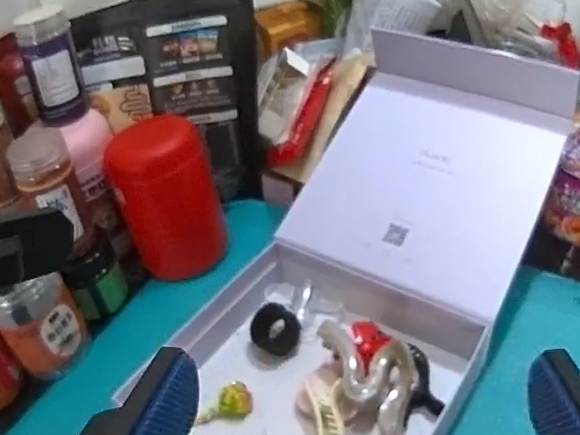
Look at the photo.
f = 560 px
Q: If you cut the photo in half but wanted to keep the red canister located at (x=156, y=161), which half would you throw away, left or right?
A: Right.
Q: Turned upside down by a half turn, would the image show the red canister in its left half?
A: No.
